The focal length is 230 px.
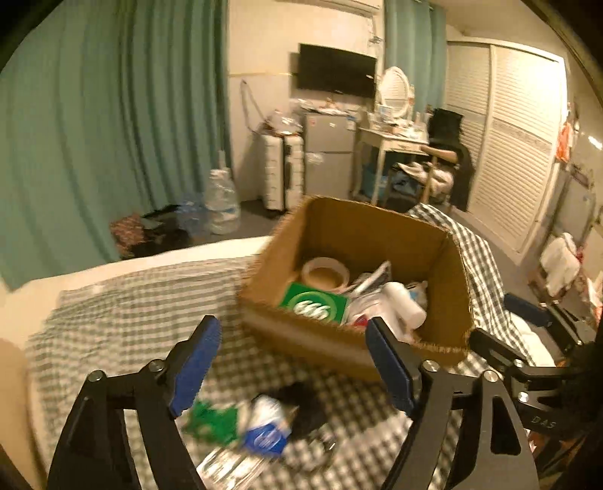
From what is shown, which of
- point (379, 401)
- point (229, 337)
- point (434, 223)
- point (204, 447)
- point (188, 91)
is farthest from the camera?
point (188, 91)

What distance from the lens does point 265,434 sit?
21.7cm

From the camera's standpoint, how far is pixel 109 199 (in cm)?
128.4

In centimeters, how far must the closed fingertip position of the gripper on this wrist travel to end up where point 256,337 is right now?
18.4

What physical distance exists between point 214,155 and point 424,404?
2116mm

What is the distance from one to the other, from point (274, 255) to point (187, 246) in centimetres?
136.8

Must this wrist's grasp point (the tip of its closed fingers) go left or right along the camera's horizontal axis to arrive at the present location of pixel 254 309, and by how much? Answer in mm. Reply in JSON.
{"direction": "left", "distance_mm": 41}

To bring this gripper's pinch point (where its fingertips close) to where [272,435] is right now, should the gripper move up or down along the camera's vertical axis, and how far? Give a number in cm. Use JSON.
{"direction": "down", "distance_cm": 17.9}

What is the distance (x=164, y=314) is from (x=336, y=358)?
12.45 inches

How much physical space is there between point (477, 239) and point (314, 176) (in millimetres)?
1464

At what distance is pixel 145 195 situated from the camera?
1.751 m

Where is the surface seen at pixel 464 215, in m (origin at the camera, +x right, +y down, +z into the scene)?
(1.807, -0.445, 1.926)

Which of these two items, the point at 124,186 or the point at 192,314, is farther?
the point at 124,186

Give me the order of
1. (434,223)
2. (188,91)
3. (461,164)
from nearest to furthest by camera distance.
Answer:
(434,223) < (461,164) < (188,91)

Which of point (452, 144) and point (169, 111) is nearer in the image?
point (452, 144)

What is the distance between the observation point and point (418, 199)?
4.788ft

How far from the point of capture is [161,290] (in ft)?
1.331

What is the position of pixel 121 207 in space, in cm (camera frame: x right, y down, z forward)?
(-141.0, -41.7, 150.3)

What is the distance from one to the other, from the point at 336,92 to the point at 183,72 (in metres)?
1.314

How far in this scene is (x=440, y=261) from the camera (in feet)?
1.137

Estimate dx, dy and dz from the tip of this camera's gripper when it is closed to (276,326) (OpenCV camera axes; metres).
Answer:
(-0.018, 0.041, 0.121)

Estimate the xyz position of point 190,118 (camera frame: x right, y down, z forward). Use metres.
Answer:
(-0.852, -1.159, 1.541)

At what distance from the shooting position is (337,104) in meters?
1.708

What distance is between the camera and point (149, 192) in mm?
1785

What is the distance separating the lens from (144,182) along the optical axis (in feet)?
5.592

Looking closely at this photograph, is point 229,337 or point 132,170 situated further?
point 132,170

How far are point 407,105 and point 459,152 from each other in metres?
0.978
